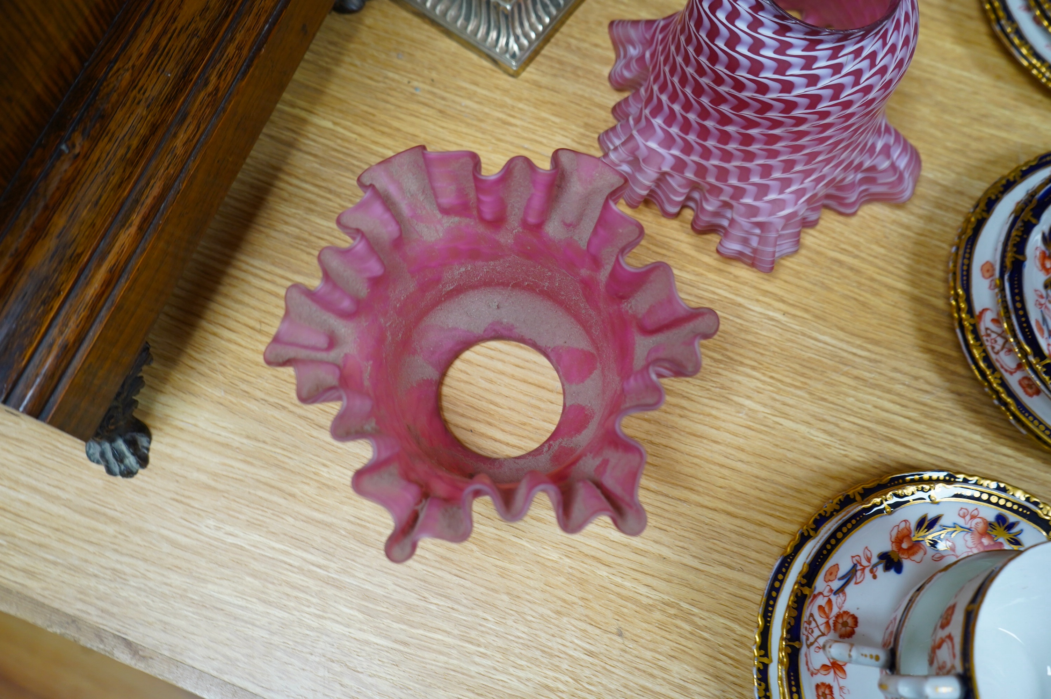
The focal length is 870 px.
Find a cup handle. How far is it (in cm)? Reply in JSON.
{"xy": [922, 686], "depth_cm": 29.5}
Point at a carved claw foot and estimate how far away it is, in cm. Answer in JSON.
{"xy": [123, 428], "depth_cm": 39.3}
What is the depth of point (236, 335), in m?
0.415
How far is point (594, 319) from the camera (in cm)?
40.9
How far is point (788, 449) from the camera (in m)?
0.404
